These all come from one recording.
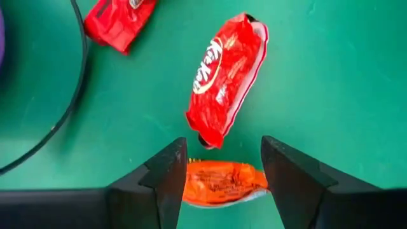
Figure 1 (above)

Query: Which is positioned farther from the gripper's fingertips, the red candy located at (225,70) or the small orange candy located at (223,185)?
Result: the red candy
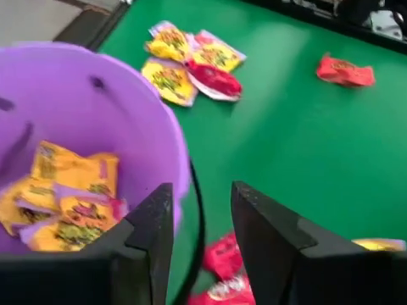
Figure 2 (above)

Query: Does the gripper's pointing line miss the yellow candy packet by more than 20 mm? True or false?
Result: true
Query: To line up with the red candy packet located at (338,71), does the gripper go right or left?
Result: right
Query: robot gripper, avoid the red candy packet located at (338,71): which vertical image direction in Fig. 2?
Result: down
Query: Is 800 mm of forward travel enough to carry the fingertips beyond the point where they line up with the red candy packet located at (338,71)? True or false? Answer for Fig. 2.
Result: true
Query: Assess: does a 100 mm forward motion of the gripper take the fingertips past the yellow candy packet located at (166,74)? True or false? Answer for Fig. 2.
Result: false
